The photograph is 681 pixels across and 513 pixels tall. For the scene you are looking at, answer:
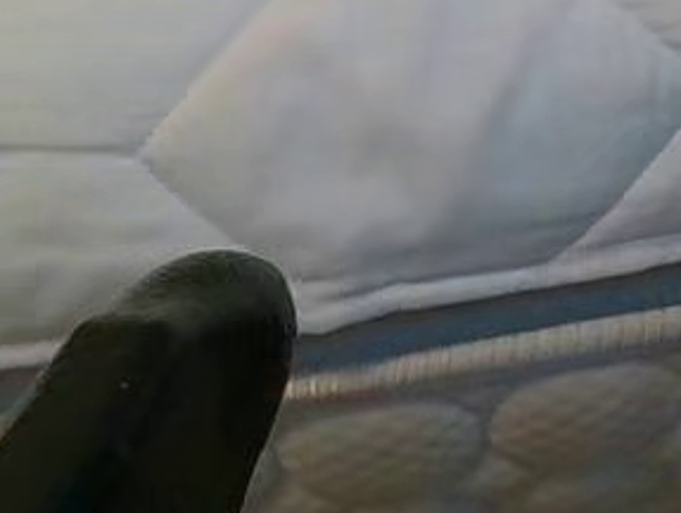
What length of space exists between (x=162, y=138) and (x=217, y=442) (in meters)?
0.19

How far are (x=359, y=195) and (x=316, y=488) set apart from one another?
122 mm

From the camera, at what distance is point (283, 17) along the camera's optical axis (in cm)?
26.7

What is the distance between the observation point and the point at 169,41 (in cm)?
26.8

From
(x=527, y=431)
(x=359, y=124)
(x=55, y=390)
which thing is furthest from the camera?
(x=527, y=431)

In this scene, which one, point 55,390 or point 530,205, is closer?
point 55,390

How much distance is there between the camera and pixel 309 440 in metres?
0.32

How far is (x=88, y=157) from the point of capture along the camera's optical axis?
0.871ft

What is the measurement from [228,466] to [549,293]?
0.20 meters

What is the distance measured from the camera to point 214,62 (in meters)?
0.27

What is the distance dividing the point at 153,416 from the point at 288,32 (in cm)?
20.6

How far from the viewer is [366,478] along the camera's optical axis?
1.100ft

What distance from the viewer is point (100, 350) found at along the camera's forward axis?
79 mm

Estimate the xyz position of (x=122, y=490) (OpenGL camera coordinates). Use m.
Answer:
(-0.014, -0.016, -0.068)

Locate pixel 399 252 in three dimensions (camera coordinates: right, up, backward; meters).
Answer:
(0.017, 0.001, -0.266)

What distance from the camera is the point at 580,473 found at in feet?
1.13

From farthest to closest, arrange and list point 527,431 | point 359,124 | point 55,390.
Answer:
point 527,431 > point 359,124 > point 55,390

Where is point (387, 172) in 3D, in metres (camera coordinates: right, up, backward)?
(0.013, 0.022, -0.260)

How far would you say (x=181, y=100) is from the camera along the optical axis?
26.4 centimetres

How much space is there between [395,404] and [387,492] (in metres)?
0.05

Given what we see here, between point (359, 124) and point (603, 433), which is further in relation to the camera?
point (603, 433)
